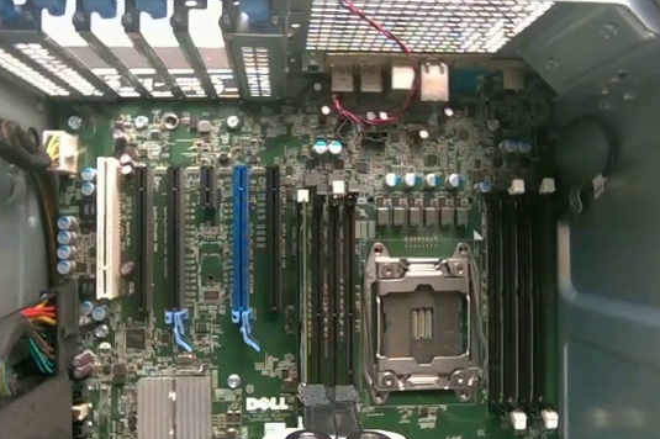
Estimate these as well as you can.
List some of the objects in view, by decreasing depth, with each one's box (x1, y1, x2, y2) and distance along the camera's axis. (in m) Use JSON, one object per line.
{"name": "multicolored wire bundle", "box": [21, 301, 57, 375], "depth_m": 0.272}
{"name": "black cable", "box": [559, 113, 621, 178], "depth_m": 0.268}

